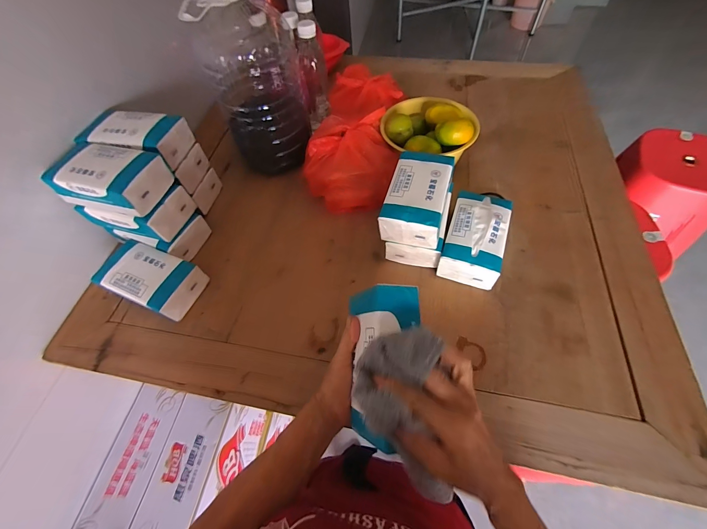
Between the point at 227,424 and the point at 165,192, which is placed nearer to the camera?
the point at 165,192

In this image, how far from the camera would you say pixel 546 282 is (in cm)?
49.9

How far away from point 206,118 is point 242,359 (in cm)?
66.8

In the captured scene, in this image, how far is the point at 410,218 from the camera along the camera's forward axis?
0.447 metres

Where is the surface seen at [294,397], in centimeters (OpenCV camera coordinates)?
(-8.5, 19.3, 44.7)

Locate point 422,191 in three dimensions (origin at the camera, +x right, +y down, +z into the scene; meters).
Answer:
(0.105, -0.110, 0.465)

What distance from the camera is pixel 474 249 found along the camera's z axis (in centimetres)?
47.7

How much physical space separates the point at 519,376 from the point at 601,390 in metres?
0.109

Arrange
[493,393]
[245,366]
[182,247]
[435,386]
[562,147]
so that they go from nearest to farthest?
1. [435,386]
2. [493,393]
3. [245,366]
4. [182,247]
5. [562,147]

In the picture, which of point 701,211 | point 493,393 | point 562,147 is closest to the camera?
point 493,393

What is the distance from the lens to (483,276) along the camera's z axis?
477 millimetres

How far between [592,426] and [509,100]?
731 mm

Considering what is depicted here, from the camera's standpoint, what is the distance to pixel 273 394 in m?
0.450

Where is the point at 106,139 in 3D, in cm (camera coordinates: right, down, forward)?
(-41.5, -21.0, 51.5)

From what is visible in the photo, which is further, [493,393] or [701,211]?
[701,211]

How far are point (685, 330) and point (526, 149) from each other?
7.355 ft

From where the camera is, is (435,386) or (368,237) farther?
(368,237)

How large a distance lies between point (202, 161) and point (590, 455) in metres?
0.766

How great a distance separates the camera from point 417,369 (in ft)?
0.897

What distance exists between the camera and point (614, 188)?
58.2 centimetres

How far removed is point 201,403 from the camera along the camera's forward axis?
68.2 centimetres

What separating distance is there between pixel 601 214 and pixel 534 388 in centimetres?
36.3

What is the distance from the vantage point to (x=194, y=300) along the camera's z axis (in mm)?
526
